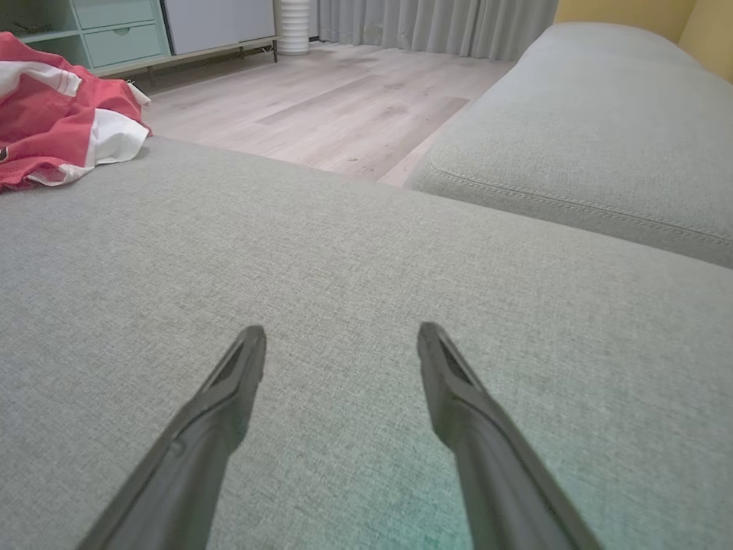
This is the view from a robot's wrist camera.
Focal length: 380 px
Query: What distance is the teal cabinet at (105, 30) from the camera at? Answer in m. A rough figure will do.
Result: From the viewpoint of this photo, the teal cabinet at (105, 30) is 1.69 m away.
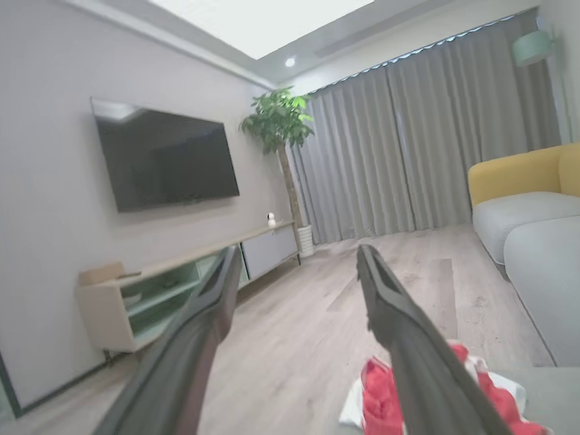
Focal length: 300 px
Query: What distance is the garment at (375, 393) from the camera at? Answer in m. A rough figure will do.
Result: From the viewpoint of this photo, the garment at (375, 393) is 0.44 m away.
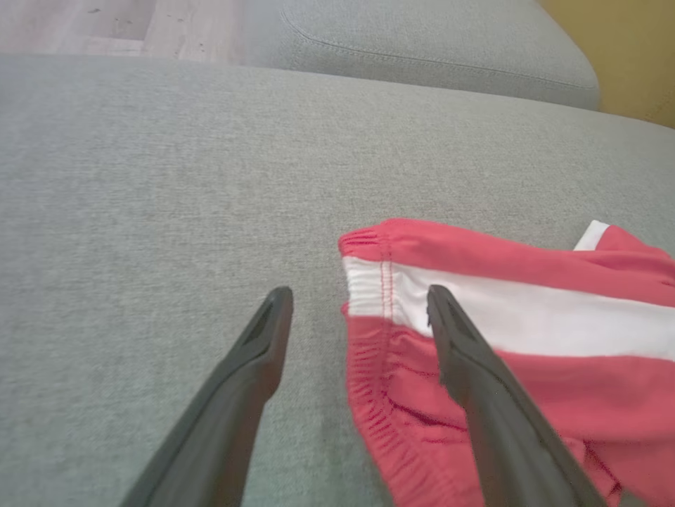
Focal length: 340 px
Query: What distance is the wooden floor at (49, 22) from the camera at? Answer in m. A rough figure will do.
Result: From the viewpoint of this photo, the wooden floor at (49, 22) is 0.93 m away.
